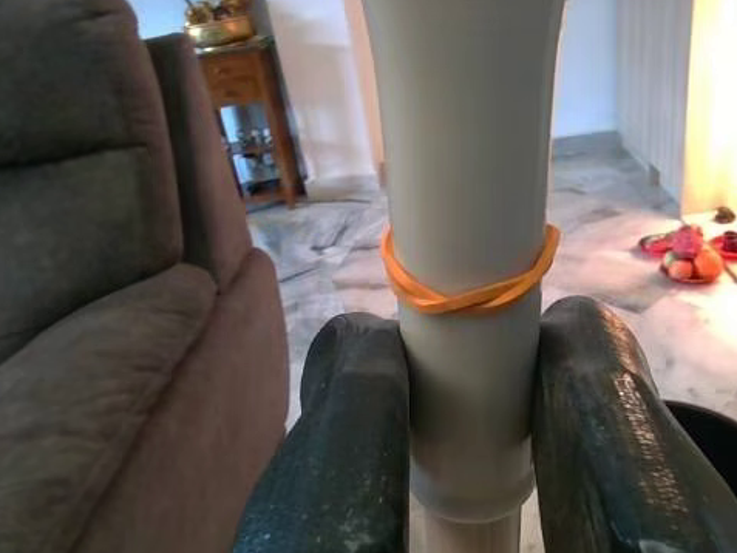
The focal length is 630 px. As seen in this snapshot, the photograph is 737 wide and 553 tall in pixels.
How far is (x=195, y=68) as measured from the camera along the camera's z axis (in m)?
1.039

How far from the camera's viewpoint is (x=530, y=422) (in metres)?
0.091

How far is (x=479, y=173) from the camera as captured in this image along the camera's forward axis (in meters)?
0.070

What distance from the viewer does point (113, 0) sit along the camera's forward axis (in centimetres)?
94.3

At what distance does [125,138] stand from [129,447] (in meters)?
0.453

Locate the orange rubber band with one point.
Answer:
(462, 297)

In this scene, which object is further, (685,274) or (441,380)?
(685,274)

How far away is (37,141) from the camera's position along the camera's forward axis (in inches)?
35.27

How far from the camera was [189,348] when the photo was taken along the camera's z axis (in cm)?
86.2

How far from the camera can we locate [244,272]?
108.1 centimetres

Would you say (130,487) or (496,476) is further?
(130,487)

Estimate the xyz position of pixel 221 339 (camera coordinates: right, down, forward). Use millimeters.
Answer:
(-212, 92, 933)

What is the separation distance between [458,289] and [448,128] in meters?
0.020

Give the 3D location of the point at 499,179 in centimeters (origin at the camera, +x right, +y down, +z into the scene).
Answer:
(1.5, -1.1, 7.1)

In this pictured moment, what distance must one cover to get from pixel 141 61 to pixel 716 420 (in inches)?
37.36

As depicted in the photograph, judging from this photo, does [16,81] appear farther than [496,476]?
Yes

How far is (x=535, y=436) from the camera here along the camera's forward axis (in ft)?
0.277
